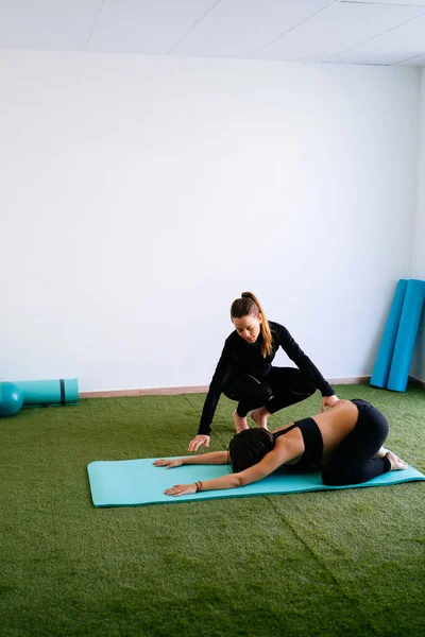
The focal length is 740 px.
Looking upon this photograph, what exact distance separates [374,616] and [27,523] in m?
1.51

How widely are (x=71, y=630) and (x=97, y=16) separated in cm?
317

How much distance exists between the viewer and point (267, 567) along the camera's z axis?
112 inches

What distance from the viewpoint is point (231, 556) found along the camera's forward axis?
2924 mm

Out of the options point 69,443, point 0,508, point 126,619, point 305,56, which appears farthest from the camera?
point 305,56

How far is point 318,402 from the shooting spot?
204 inches

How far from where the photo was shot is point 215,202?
5.38 meters

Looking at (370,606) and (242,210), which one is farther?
(242,210)

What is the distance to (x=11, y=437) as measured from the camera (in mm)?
4367

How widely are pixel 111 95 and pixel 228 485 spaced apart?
2.87 metres

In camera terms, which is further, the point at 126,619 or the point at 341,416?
the point at 341,416

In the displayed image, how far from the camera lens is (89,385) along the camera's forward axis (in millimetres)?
5289

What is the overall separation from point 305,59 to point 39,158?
2.02 m

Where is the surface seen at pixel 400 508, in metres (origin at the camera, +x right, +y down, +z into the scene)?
(0.86, 0.87, 3.41)

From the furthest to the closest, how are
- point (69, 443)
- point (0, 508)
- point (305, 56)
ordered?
point (305, 56)
point (69, 443)
point (0, 508)

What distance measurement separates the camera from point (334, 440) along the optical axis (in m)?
3.63

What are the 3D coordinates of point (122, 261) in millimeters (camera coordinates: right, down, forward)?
(-634, -401, 5246)

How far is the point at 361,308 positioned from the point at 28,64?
3009 millimetres

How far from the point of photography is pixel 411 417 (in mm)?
4891

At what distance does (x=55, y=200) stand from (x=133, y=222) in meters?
0.55

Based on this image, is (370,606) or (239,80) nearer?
(370,606)

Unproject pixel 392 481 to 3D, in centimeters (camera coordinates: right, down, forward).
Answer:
(89, 81, 368)

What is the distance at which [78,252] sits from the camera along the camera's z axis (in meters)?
5.15
